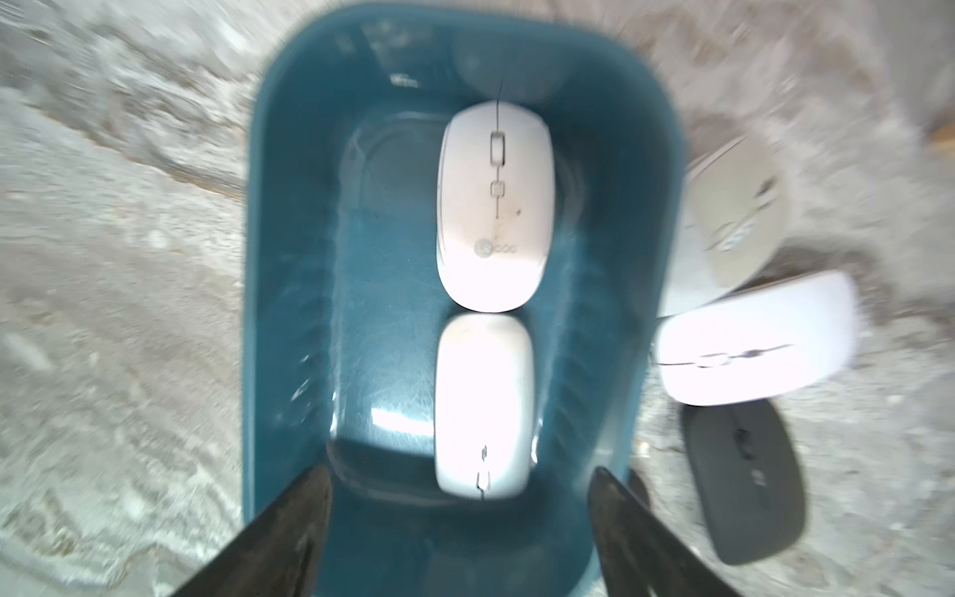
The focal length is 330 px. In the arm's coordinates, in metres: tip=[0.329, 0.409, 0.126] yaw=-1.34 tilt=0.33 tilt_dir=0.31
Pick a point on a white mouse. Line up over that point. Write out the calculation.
White mouse: pixel (497, 207)
Where the gripper would land: (466, 371)
Offset right in the image ≈ 0.014 m
Offset up in the image ≈ 0.081 m
Image right, in the arm's axes = (cos(yaw), sin(yaw)) = (cos(-1.34), sin(-1.34)) = (0.229, -0.973)
Image up, in the arm's axes = (-sin(yaw), cos(yaw)) = (0.973, 0.229)
Move = offset right · image right + offset up · image up = 0.014 · (0.229, -0.973) + 0.081 · (0.973, 0.229) = (0.082, 0.005) m
New position = tip + move = (0.329, 0.409) + (0.082, 0.005) = (0.411, 0.414) m
Distance to move = √(0.082² + 0.005²) = 0.082 m
Already lined up (within 0.02 m)? 0.082 ≥ 0.02, so no
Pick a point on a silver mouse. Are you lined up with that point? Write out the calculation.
Silver mouse: pixel (483, 402)
Where the gripper would land: (466, 371)
Offset right in the image ≈ 0.009 m
Offset up in the image ≈ -0.017 m
Image right, in the arm's axes = (cos(yaw), sin(yaw)) = (cos(-1.34), sin(-1.34)) = (0.229, -0.973)
Image up, in the arm's axes = (-sin(yaw), cos(yaw)) = (0.973, 0.229)
Move = offset right · image right + offset up · image up = 0.009 · (0.229, -0.973) + (-0.017) · (0.973, 0.229) = (-0.014, -0.013) m
New position = tip + move = (0.329, 0.409) + (-0.014, -0.013) = (0.315, 0.396) m
Distance to move = √((-0.014)² + (-0.013)²) = 0.019 m
Lined up (within 0.02 m)? 0.019 < 0.02, so yes
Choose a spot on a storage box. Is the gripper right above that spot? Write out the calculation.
Storage box: pixel (278, 258)
Where the gripper would land: (466, 371)
Offset right in the image ≈ -0.083 m
Offset up in the image ≈ 0.058 m
Image right, in the arm's axes = (cos(yaw), sin(yaw)) = (cos(-1.34), sin(-1.34)) = (0.229, -0.973)
Image up, in the arm's axes = (-sin(yaw), cos(yaw)) = (0.973, 0.229)
Move = offset right · image right + offset up · image up = -0.083 · (0.229, -0.973) + 0.058 · (0.973, 0.229) = (0.037, 0.094) m
New position = tip + move = (0.329, 0.409) + (0.037, 0.094) = (0.366, 0.503) m
Distance to move = √(0.037² + 0.094²) = 0.101 m
Lined up (within 0.02 m)? 0.101 ≥ 0.02, so no
